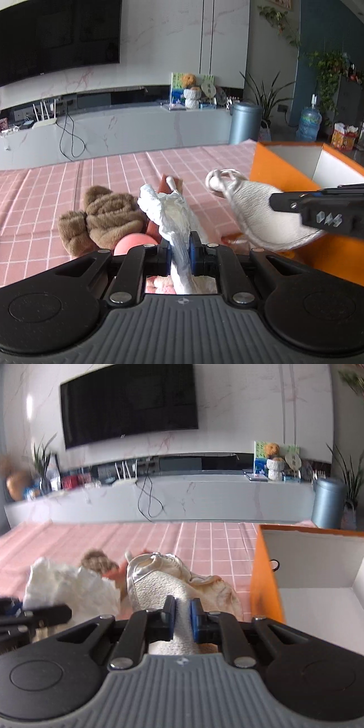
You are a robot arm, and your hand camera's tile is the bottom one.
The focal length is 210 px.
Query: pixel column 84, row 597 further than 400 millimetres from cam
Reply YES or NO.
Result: NO
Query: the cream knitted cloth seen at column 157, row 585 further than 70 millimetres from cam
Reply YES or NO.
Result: YES
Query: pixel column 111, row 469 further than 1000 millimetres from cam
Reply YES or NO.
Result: YES
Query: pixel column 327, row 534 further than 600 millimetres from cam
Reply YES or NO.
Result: NO
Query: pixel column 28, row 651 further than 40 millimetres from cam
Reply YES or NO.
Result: YES
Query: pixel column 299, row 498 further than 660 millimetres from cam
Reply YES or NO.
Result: YES
